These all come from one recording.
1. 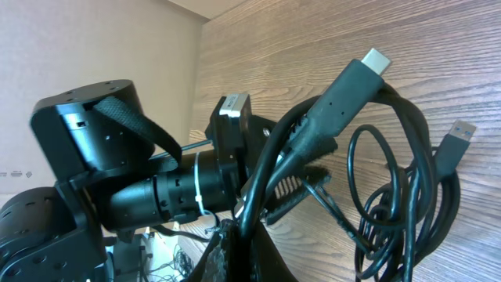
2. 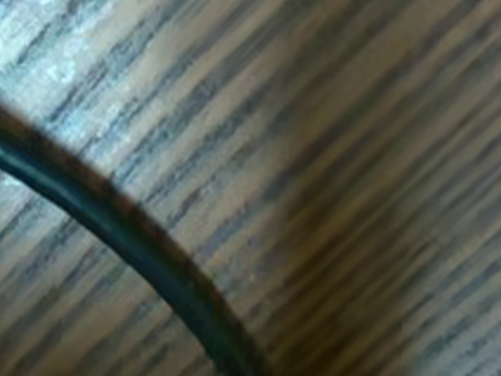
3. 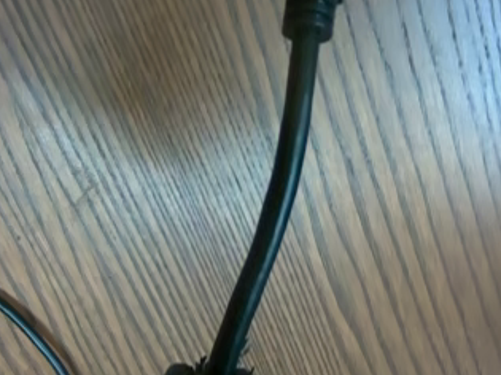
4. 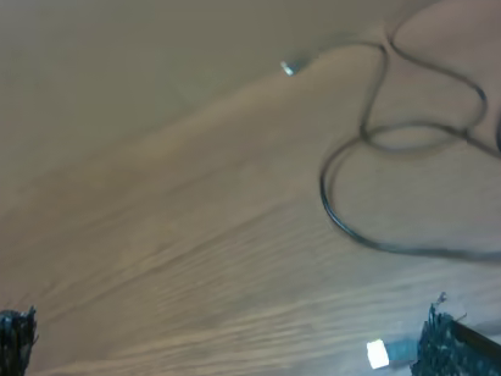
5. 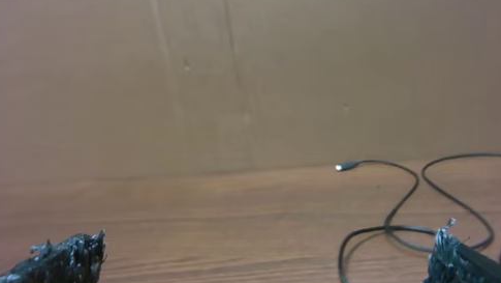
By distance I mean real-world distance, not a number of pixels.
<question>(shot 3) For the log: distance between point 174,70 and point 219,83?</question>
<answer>1.9 cm</answer>
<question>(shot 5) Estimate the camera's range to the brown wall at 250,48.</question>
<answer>60.4 cm</answer>
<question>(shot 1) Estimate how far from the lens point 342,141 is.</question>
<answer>43.3 cm</answer>
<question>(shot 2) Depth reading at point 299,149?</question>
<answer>9.2 cm</answer>
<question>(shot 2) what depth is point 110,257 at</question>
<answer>9.2 cm</answer>
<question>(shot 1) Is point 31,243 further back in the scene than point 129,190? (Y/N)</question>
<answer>N</answer>
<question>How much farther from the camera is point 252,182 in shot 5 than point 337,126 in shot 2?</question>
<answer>54.9 cm</answer>
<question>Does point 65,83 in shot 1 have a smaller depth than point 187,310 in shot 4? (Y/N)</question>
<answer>N</answer>
